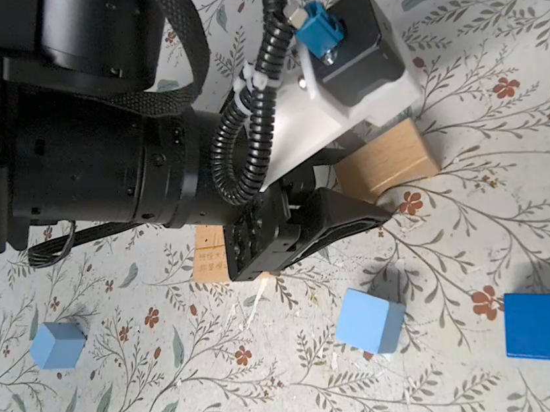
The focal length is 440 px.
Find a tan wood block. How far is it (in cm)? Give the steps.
Pixel: (397, 159)
Opposite edges: (369, 142), (395, 185)
Span in the image = √((395 - 369)² + (185 - 142)²) = 50 px
True span ≈ 3.1 cm
Distance from the camera = focal length · true span / span in the image = 440 · 3.1 / 50 = 27.3 cm
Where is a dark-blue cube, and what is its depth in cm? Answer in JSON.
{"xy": [538, 313], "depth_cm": 21.8}
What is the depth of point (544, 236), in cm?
25.2
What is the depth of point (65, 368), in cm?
41.4
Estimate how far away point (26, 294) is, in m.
0.49
